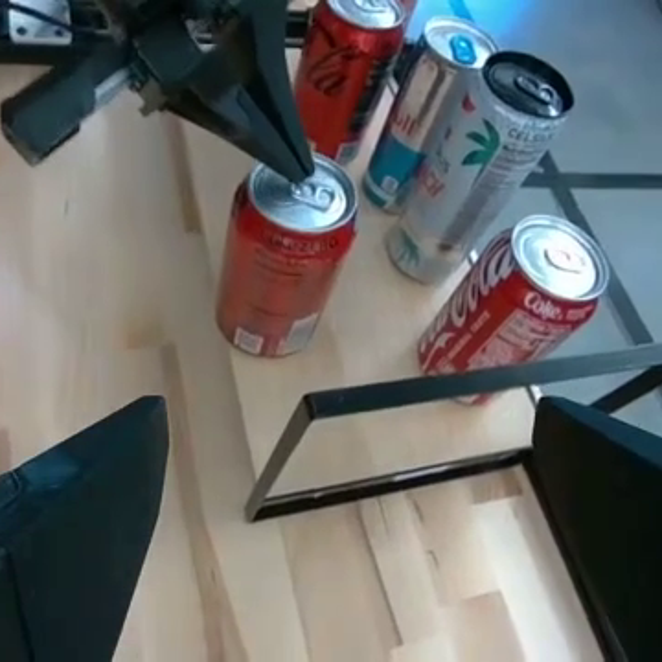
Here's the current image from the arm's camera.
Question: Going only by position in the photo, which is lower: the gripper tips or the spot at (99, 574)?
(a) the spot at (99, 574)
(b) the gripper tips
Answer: (a)

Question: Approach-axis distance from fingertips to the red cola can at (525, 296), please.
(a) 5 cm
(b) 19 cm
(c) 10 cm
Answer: (b)

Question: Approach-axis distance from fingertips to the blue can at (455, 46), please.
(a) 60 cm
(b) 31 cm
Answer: (b)

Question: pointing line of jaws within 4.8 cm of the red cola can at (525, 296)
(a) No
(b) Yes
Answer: (a)

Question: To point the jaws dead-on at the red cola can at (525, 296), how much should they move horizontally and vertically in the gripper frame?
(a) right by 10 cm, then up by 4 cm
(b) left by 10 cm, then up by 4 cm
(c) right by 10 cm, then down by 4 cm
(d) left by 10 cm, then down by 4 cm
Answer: (c)

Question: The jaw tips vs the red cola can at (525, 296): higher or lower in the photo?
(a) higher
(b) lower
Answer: (b)

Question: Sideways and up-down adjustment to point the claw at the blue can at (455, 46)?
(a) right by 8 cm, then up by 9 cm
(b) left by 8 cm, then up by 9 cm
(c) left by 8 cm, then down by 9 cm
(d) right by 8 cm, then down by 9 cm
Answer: (a)

